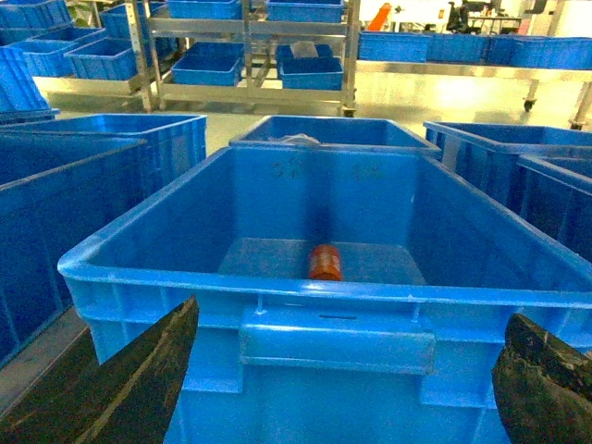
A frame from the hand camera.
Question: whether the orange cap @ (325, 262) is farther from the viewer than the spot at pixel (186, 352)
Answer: Yep.

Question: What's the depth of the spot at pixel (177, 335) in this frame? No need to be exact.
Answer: Depth: 9 cm.

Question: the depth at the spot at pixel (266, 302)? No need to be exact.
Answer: Approximately 19 cm.

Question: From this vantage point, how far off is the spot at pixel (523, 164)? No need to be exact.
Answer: I'd say 59 cm.

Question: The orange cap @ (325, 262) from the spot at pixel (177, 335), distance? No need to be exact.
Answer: My estimate is 38 cm.

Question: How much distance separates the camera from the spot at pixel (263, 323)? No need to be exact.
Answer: Estimated at 19 cm.

